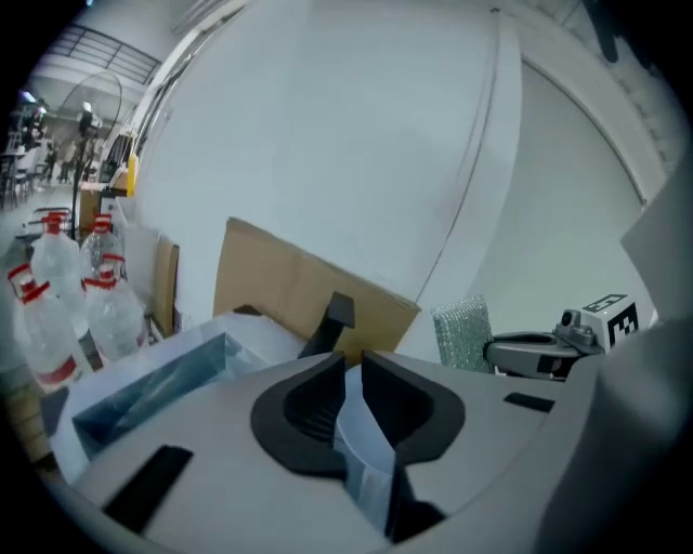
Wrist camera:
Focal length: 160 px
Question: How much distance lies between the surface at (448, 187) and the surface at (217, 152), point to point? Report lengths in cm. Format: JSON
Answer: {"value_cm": 79}

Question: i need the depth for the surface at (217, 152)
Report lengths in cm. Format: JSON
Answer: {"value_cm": 43}

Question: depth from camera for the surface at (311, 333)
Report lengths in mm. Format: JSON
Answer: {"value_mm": 405}

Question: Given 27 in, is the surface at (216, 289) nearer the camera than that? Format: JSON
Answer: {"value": true}

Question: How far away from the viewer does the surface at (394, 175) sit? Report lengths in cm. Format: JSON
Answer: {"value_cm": 34}

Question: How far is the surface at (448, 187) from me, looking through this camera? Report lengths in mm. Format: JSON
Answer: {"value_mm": 320}

